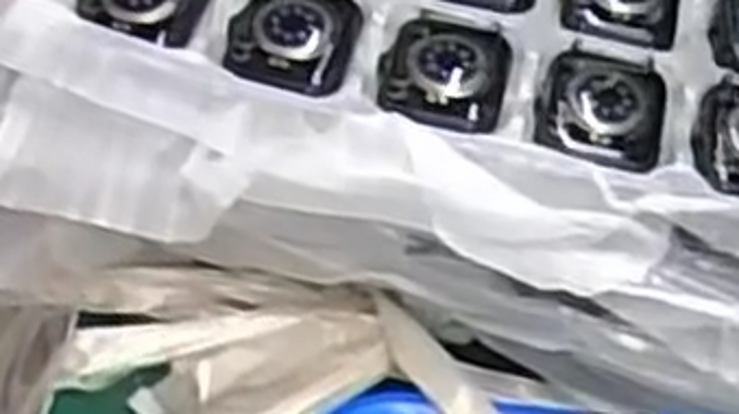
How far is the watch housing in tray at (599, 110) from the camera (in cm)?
45.8
